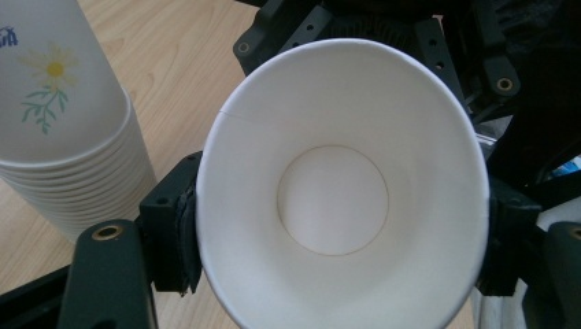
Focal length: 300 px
The camera sees the point at [332, 221] at a depth of 0.092 meters.
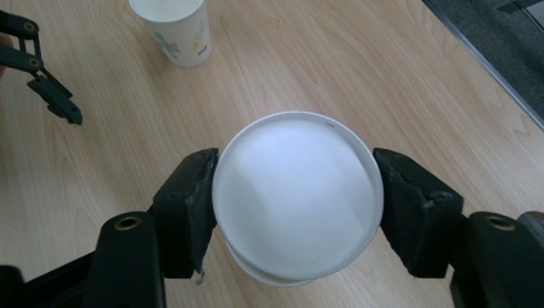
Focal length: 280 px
The camera sees the point at [96, 111] at a depth of 0.306 meters.
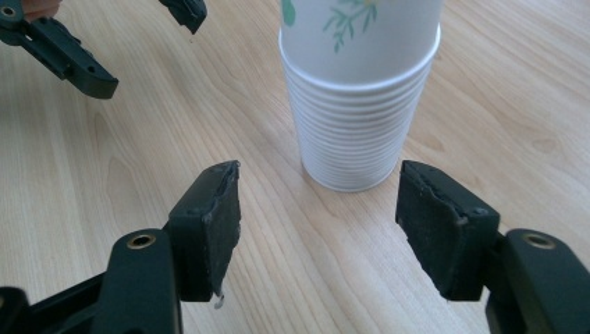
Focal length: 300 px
The camera sees the point at [464, 78] at a depth of 0.247 meters.
